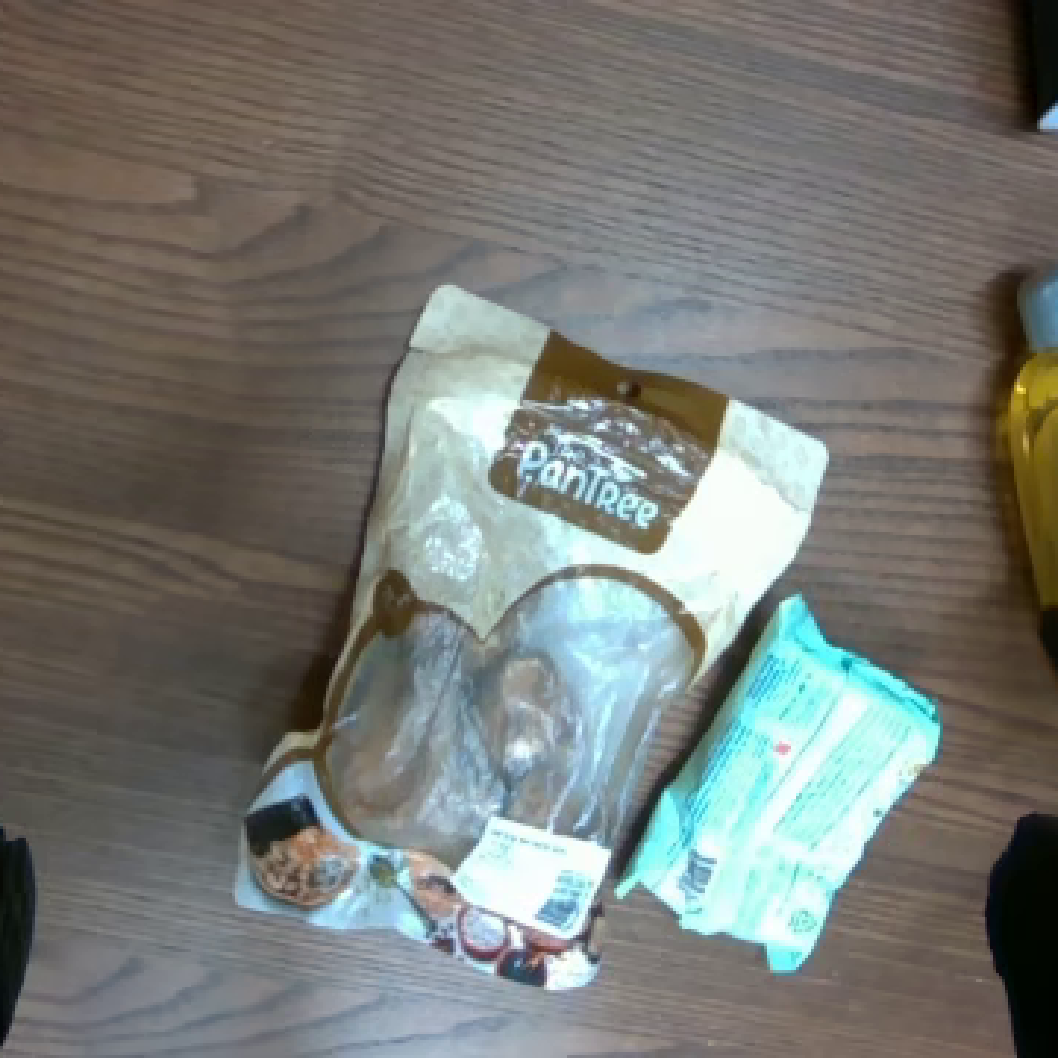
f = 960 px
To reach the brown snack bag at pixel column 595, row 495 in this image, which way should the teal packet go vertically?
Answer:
Up
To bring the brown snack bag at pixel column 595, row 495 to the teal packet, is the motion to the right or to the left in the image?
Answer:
Right
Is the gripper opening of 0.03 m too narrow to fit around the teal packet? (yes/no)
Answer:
Yes
